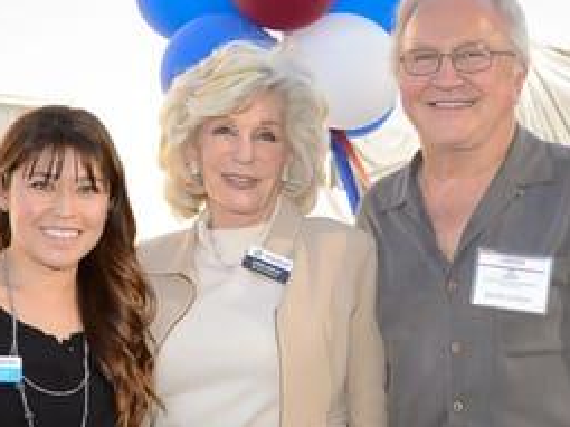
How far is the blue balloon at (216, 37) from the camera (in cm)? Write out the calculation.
Edge pixels: (160, 84), (272, 37)
Real span ≈ 36.9 cm
Span in the image = sqrt((272 - 160)^2 + (84 - 37)^2) = 121 px
Focal length ≈ 1090 px
Distance = focal length * real span / span in the image = 1090 * 36.9 / 121 = 332.4 cm
